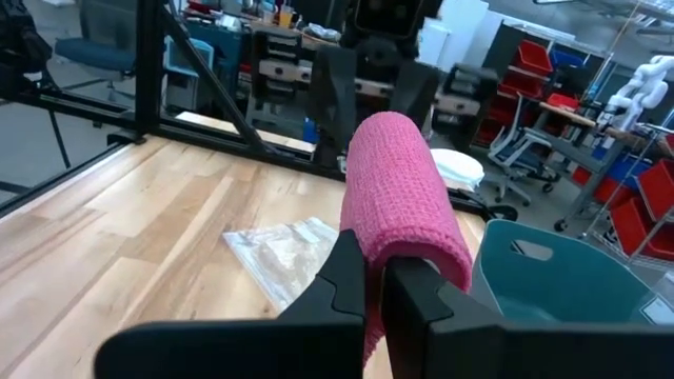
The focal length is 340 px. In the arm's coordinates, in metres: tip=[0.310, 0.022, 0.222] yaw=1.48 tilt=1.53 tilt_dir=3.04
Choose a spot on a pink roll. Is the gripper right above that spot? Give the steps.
Pink roll: pixel (396, 206)
Spot straight below the gripper: (371, 248)
Gap right in the picture: about 0.001 m
Gap up in the picture: about -0.008 m (measured in the arm's xy plane; from this camera angle, the point appears above the landing spot)
Picture right, in the arm's axes = (cos(yaw), sin(yaw)) = (cos(1.48), sin(1.48)) = (0.091, 0.996)
Picture up, in the arm's axes = (-sin(yaw), cos(yaw)) = (-0.996, 0.091)
Move = gap right * picture right + gap up * picture up = 0.001 * (0.091, 0.996) + (-0.008) * (-0.996, 0.091) = (0.008, 0.000) m
New position = tip + move = (0.310, 0.022) + (0.008, 0.000) = (0.318, 0.022) m
Length of the move = sqrt(0.008^2 + 0.000^2) = 0.008 m
Lined up (within 0.02 m)? 0.008 < 0.02, so yes
